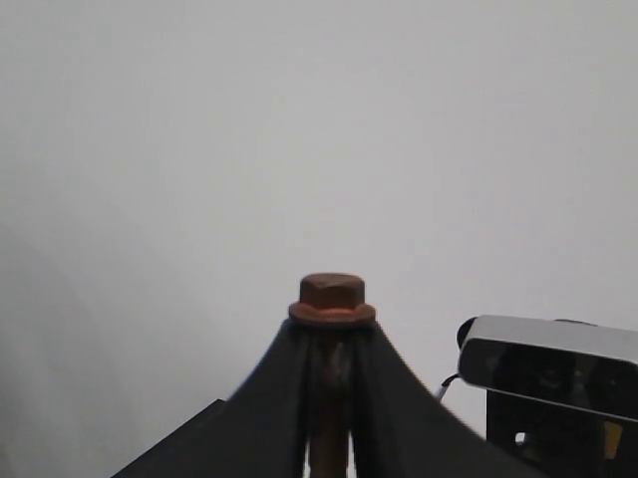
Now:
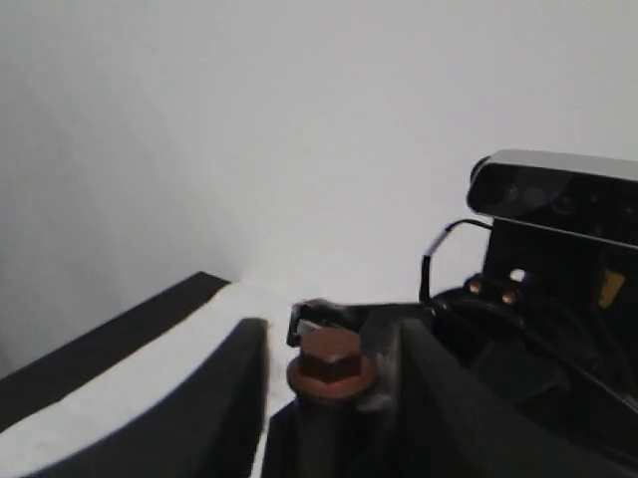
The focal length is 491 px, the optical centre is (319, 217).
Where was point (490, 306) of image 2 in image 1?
moved
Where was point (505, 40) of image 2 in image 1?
[477, 153]
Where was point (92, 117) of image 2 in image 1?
[109, 252]
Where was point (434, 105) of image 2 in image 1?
[422, 214]
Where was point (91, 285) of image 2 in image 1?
[110, 417]
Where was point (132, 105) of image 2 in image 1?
[145, 238]
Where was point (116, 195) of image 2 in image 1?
[132, 324]
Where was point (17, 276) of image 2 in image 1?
[38, 414]
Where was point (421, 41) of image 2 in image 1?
[401, 160]
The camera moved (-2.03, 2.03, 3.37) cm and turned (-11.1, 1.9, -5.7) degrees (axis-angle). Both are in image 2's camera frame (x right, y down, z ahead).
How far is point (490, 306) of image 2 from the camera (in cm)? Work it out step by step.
Same point in image 1: it moved, so can't triangulate
Depth ≈ 16.6 cm
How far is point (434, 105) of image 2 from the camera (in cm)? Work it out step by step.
Same point in image 1: (422, 214)
Lens distortion: small
Corrected for the turn = (422, 214) rotated by (11.1, -1.9, 5.7) degrees = (411, 128)
Disparity in x = 411 - 434 = -23 px
Pixels from centre = 411 - 319 = 92 px
Depth = (focal length * move right - pixels from centre * move ahead) / disparity = (491 * (-2.03) - 92 * 3.37) / (-23) = (-996.73 - 310.04) / (-23) = -1306.77 / (-23) = 56.8 cm
